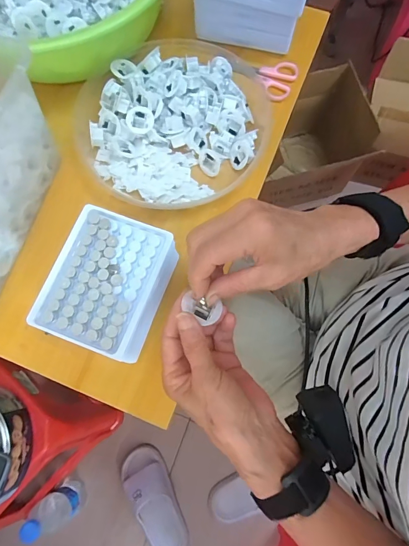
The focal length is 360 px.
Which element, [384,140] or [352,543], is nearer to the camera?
[352,543]

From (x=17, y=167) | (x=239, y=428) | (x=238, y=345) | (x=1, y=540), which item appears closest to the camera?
(x=239, y=428)

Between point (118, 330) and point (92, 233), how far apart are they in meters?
0.10

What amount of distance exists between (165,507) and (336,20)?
4.689ft

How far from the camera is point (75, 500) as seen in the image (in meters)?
0.74

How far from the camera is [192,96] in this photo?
436 mm

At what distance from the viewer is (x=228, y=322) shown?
0.29 m

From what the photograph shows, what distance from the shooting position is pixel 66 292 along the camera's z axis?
1.114 ft

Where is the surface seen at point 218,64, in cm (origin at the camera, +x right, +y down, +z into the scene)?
(1.7, -26.4, 45.5)

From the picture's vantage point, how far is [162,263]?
1.162ft

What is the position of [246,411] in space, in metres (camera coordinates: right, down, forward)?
(0.030, 0.100, 0.261)

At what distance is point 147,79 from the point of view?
0.44 metres

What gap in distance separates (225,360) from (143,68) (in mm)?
372

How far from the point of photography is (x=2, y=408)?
0.55 metres

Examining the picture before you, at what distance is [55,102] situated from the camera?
47.6 cm

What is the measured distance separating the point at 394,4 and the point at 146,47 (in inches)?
42.21

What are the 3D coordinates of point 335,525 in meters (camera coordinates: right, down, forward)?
(0.093, 0.179, 0.255)

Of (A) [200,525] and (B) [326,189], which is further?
(B) [326,189]

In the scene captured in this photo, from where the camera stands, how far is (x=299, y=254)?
26.0cm

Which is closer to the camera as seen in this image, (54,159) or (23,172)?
(23,172)

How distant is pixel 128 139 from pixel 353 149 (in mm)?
668

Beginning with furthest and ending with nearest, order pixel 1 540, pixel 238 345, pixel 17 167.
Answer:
1. pixel 1 540
2. pixel 238 345
3. pixel 17 167

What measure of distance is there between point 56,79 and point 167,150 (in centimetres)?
18.0
